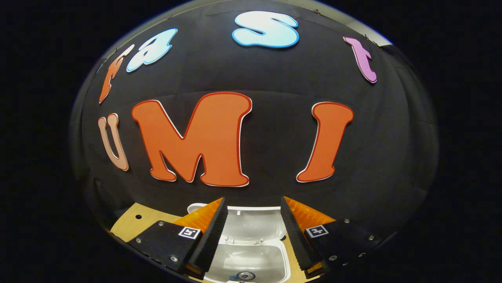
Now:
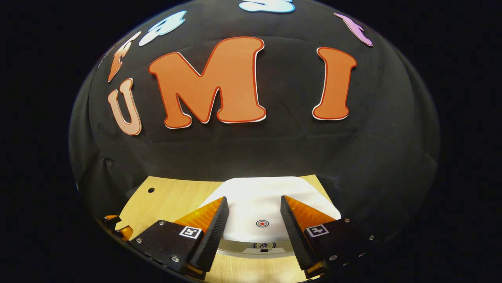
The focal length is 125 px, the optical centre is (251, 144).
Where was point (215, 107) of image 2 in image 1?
[198, 171]
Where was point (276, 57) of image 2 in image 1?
[264, 122]
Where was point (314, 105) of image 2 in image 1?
[299, 171]
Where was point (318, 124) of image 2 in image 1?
[301, 185]
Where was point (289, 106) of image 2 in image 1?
[273, 173]
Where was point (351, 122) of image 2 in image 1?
[336, 177]
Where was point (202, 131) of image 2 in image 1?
[187, 187]
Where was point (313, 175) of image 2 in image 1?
hidden
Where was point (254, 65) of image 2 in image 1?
[239, 133]
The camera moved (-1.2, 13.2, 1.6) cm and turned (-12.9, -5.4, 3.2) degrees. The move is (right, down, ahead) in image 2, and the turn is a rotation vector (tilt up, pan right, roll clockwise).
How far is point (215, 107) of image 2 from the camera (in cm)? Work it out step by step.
Same point in image 1: (198, 171)
Lens distortion: too large to triangulate
Depth ~ 32.3 cm
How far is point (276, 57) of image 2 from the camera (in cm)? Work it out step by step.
Same point in image 1: (264, 122)
Lens distortion: too large to triangulate
Depth ~ 23.9 cm
